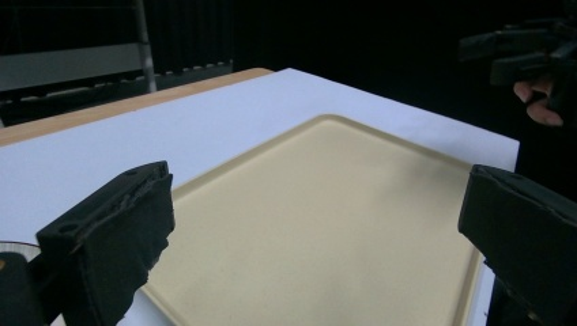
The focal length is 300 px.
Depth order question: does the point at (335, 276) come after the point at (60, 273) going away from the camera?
Yes.
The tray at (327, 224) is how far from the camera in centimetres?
Roughly 29.0 cm.
